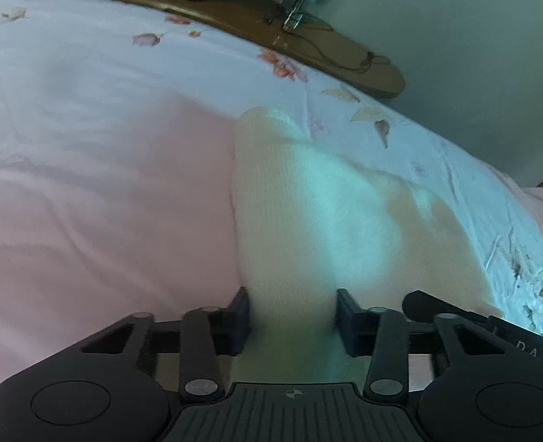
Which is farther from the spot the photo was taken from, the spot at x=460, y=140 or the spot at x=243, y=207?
The spot at x=460, y=140.
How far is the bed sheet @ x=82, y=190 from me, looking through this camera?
6 inches.
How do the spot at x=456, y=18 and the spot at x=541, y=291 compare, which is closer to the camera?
The spot at x=541, y=291.
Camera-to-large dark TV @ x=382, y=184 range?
Not in frame.
